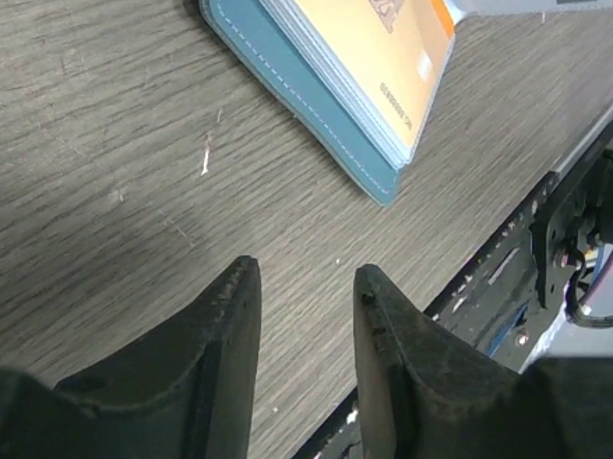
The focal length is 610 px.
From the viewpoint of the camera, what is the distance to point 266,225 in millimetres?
177

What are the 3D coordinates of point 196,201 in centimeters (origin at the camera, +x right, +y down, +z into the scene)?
(-2.8, -0.7, 15.5)

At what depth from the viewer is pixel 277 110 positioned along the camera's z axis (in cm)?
17.0

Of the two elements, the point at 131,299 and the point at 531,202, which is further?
the point at 531,202

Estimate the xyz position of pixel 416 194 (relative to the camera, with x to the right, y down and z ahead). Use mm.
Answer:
(45, -14, 243)

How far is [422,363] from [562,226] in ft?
1.064

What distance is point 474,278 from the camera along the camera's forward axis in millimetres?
306

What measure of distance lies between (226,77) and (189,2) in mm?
21

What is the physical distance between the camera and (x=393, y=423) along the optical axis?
0.072m

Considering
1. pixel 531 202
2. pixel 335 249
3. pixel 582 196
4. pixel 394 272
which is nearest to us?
pixel 335 249

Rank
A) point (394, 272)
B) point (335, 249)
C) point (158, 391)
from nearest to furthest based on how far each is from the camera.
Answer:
point (158, 391), point (335, 249), point (394, 272)

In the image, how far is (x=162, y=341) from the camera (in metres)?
0.093

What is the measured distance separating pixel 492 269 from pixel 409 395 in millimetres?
271

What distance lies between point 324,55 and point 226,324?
0.090 meters

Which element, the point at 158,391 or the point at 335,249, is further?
the point at 335,249

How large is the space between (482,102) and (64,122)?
20.0 centimetres

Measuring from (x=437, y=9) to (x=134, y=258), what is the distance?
0.440 ft

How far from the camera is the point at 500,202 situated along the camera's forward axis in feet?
1.028

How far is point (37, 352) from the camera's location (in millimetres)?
130

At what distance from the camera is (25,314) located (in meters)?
0.126

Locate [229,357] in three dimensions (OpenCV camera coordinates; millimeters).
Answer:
(-12, 20, 94)

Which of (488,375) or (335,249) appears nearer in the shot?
(488,375)

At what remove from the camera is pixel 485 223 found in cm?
30.3
